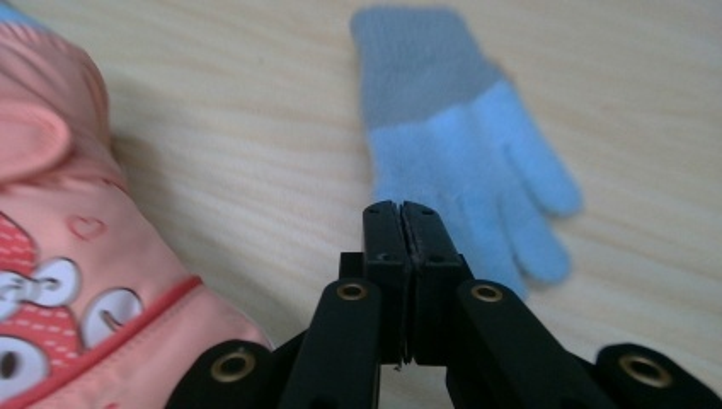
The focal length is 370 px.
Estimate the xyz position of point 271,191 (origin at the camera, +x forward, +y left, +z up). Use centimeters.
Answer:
(14.1, 3.3, 0.5)

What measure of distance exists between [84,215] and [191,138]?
6.8cm

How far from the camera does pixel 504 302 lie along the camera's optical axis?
6.7 centimetres

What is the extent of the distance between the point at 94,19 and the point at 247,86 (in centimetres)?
9.3

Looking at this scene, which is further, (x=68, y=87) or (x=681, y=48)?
(x=681, y=48)

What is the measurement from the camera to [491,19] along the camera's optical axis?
0.186 metres

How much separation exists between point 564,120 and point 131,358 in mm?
173

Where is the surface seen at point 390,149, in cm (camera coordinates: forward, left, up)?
(14.9, -1.3, 2.3)

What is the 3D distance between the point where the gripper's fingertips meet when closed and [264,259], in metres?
0.046

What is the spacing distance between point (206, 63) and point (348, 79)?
0.066m

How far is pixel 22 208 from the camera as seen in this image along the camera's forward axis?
0.277 feet

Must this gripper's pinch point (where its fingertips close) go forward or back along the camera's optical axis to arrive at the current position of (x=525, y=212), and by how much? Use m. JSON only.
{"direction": "forward", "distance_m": 0.022}

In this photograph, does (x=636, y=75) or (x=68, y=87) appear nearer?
(x=68, y=87)

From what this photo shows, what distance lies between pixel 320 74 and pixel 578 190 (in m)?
0.118

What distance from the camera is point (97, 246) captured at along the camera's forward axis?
8.8cm

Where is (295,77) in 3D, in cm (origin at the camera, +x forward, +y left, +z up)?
(16.7, 2.9, 5.8)

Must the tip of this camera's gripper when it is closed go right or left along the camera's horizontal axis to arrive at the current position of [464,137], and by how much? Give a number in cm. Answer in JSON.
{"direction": "right", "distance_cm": 3.4}

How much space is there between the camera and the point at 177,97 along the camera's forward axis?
0.527ft

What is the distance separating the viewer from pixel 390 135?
0.152 m

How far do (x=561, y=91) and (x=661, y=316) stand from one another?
0.098 meters

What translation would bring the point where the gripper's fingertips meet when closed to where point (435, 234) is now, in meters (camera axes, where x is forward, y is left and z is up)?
(-0.027, -0.008, 0.002)

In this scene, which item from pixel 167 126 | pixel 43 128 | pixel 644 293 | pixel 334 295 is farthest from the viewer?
pixel 167 126

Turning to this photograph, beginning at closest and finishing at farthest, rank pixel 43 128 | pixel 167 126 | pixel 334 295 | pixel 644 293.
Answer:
1. pixel 334 295
2. pixel 43 128
3. pixel 644 293
4. pixel 167 126

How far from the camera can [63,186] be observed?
0.298ft

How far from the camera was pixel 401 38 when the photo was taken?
178 mm

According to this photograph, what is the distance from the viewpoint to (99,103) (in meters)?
0.125

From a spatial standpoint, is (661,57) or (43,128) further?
(661,57)
